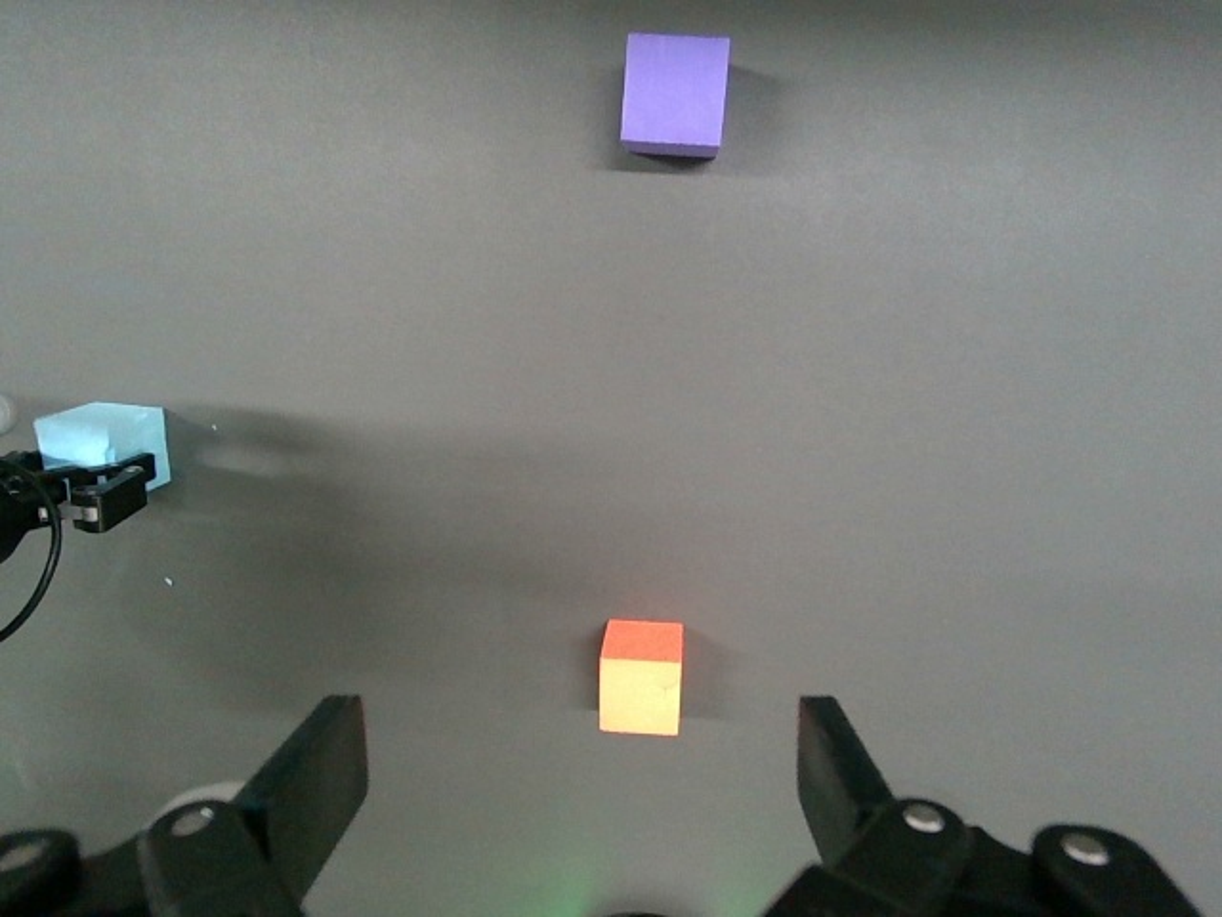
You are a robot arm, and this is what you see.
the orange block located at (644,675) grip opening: 6.3 centimetres
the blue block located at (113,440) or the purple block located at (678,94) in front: The purple block
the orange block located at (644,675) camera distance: 54.1 centimetres
